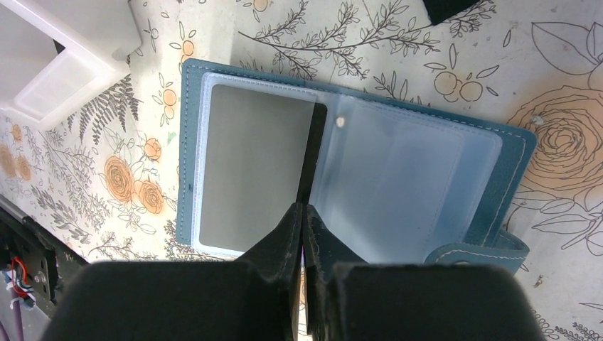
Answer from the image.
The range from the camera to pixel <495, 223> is 12.3 cm.
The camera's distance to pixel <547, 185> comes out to 11.9 cm.
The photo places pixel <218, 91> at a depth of 14.0 cm.
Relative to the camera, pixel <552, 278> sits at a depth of 12.5 cm.
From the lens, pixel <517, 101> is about 11.8 cm away.
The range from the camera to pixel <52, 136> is 29.1 cm.
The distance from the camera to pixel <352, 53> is 14.3 cm.
